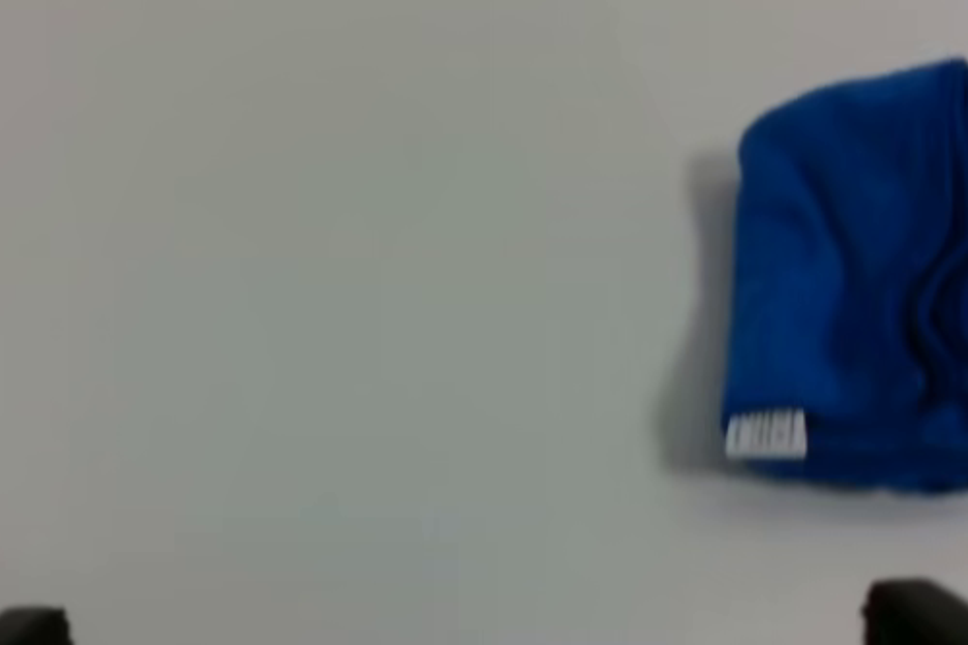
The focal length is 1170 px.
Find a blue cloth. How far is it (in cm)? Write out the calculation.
Location: (874, 287)
Edges: (829, 87), (895, 488)
Span in the image = sqrt((895 - 829)^2 + (488 - 87)^2) = 406 px
True span ≈ 14.4 cm
Distance = focal length * true span / span in the image = 1170 * 14.4 / 406 = 41.5 cm
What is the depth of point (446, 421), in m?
0.433
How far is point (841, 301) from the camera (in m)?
0.392
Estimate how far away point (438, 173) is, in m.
0.500
